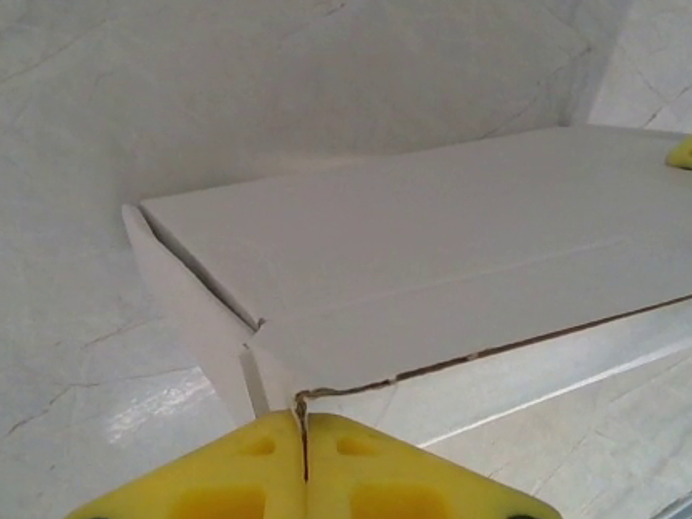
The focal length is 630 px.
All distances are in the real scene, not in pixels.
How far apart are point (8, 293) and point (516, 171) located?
17.8cm

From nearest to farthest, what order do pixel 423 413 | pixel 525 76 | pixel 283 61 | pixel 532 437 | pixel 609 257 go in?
1. pixel 423 413
2. pixel 609 257
3. pixel 283 61
4. pixel 525 76
5. pixel 532 437

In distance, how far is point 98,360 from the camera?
0.764 feet

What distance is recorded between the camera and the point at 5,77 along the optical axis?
0.638 feet

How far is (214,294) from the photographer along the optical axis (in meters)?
0.131

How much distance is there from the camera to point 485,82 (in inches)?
10.61

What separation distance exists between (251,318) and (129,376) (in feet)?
0.488

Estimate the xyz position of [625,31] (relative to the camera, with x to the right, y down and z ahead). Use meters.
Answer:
(0.130, -0.106, 0.293)

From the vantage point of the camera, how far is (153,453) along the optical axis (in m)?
0.252

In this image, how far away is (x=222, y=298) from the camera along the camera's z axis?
128 millimetres

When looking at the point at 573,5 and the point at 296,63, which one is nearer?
the point at 296,63

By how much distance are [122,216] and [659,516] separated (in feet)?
1.178

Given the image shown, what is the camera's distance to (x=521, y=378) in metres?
0.103

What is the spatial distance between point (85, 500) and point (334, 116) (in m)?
0.179

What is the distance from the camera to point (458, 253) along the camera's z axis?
0.440ft

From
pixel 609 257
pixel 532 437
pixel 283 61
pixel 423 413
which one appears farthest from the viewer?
pixel 532 437

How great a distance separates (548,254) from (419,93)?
0.145m

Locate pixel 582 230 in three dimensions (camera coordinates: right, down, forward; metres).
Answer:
(0.053, -0.007, 0.144)

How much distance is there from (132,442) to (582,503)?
0.251 meters

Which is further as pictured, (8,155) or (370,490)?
(8,155)

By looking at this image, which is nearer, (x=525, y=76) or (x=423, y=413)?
(x=423, y=413)

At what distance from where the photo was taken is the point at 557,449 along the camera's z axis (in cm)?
34.6

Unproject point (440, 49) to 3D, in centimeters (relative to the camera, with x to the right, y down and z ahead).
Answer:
(3.9, -8.7, 25.6)
